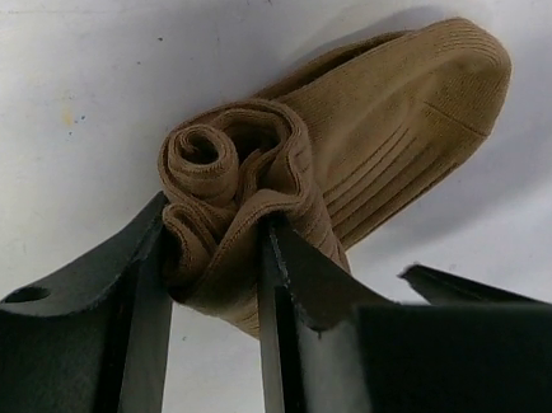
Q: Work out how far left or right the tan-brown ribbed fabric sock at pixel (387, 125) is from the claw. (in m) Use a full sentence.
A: Relative to the jaws, the side-to-side position of the tan-brown ribbed fabric sock at pixel (387, 125) is 0.056 m right.
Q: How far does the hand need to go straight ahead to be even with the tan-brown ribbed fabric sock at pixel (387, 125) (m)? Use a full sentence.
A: The gripper's remaining advance to be level with the tan-brown ribbed fabric sock at pixel (387, 125) is 0.033 m.
